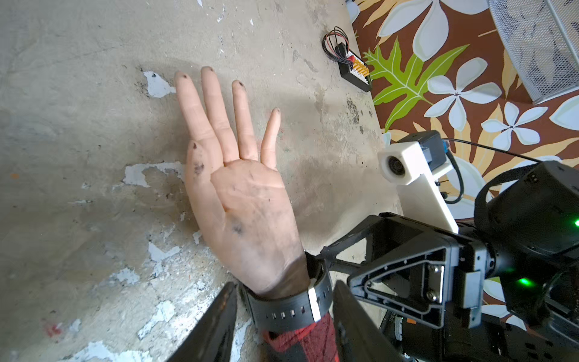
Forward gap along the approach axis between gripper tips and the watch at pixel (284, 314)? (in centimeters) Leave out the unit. 2.7
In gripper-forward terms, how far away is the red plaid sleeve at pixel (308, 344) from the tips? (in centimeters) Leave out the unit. 2.9
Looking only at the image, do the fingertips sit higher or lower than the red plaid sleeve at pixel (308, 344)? higher
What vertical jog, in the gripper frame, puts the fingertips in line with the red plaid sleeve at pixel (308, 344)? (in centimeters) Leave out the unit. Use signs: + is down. 10.4
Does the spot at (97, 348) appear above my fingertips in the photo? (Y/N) N
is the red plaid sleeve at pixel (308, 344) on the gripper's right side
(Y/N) Y
